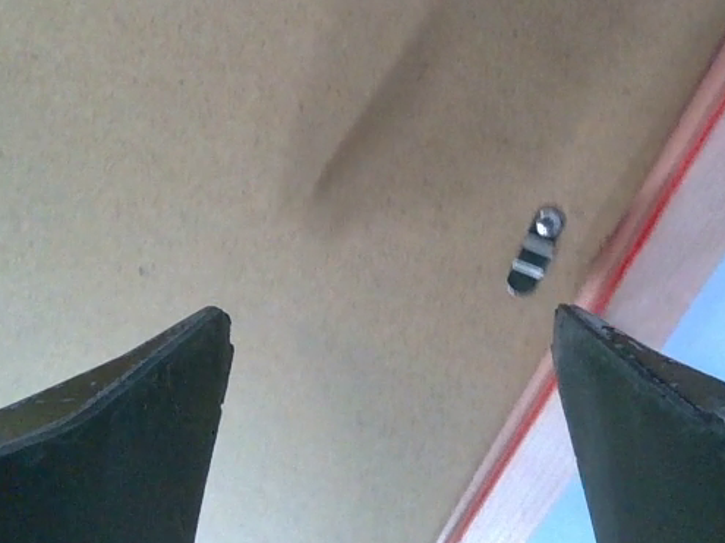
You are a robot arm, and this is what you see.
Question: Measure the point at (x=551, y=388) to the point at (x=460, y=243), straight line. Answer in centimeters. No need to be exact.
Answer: ~5 cm.

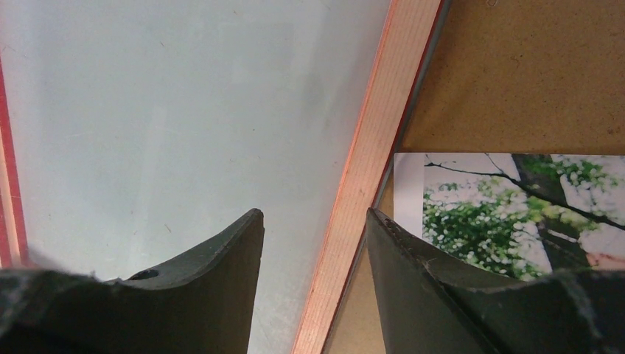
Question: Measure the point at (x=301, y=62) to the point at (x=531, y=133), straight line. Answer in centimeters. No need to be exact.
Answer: ~11 cm.

